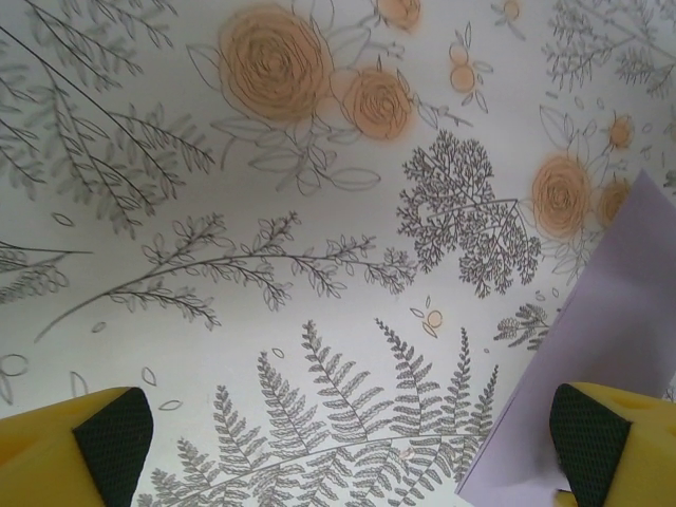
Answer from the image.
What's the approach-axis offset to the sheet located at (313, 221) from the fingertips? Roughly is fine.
3 inches.

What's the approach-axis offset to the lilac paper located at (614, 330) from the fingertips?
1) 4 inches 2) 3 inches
1) 4 inches

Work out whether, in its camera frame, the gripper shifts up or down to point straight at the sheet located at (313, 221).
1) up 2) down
1) up

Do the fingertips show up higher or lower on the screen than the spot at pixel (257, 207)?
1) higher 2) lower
2) lower

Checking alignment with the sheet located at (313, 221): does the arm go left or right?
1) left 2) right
1) left

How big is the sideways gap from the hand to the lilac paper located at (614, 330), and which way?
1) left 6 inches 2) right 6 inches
2) right 6 inches

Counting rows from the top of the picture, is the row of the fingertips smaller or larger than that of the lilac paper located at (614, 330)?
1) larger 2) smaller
1) larger

